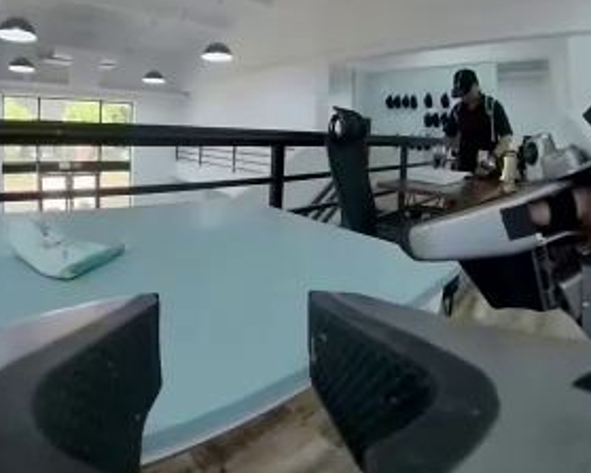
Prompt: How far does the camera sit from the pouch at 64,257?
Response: About 47.5 centimetres.

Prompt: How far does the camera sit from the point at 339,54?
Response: About 476.8 centimetres.

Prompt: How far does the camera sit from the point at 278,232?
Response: About 85.7 centimetres.

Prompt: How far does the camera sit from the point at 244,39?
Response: About 556.1 centimetres.

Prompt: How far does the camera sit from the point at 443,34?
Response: About 386.8 centimetres.

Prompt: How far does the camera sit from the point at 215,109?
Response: About 619.8 centimetres.

